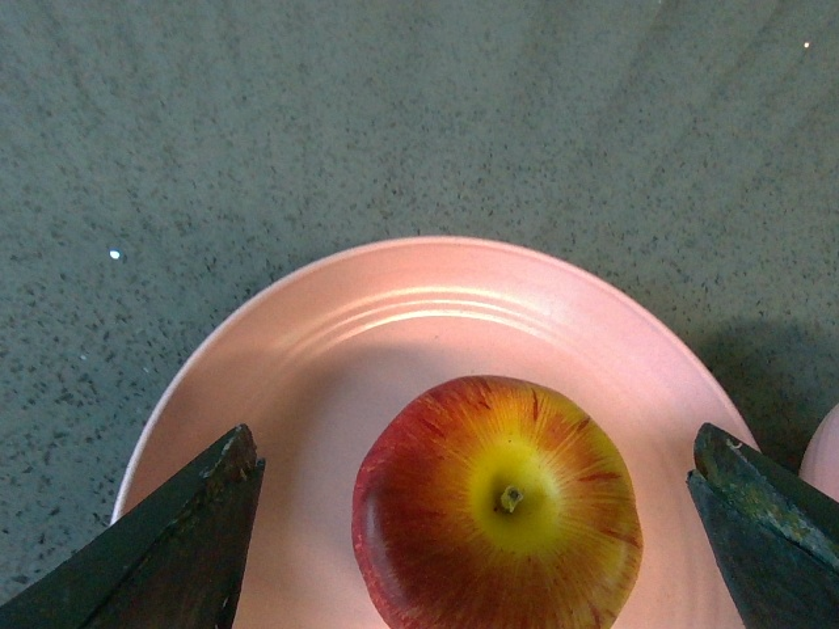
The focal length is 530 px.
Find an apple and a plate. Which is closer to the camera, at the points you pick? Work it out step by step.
Apple: pixel (496, 514), depth ≈ 11.2 cm
Plate: pixel (316, 363), depth ≈ 18.4 cm
Comparison: 11.2 < 18.4
Closer to the camera: apple
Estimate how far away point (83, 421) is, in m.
0.172
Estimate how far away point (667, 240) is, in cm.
24.8
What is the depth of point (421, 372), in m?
0.191
